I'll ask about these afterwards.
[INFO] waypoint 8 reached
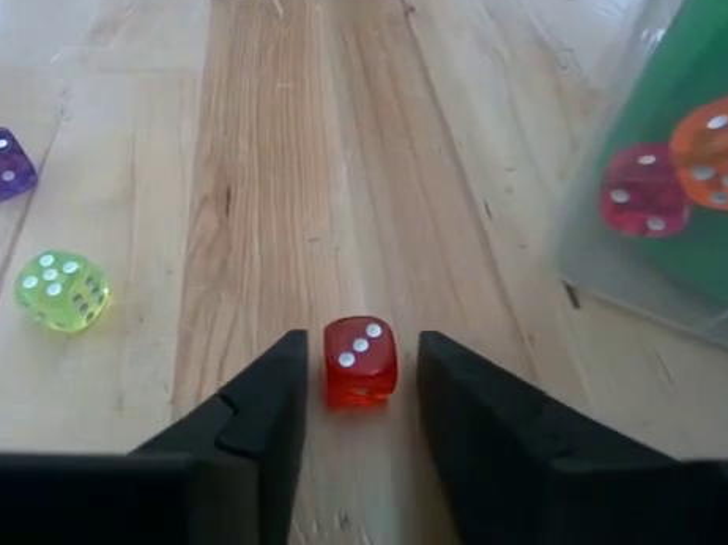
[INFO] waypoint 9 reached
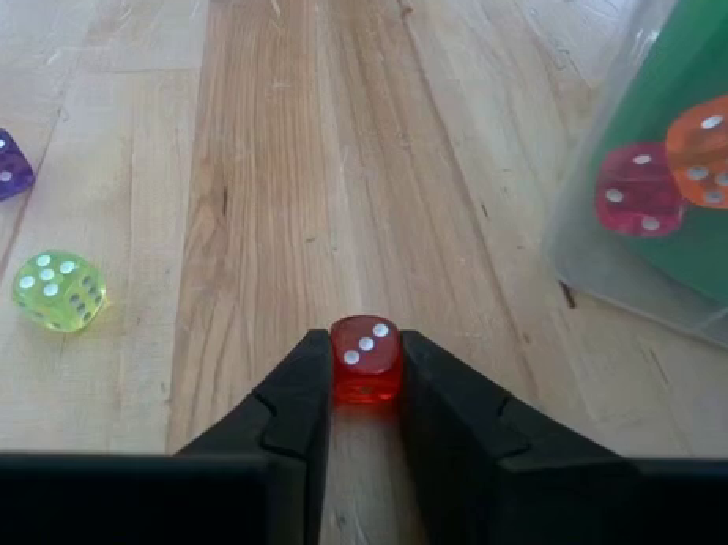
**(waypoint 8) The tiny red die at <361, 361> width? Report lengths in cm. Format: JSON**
{"answer_cm": 1.4}

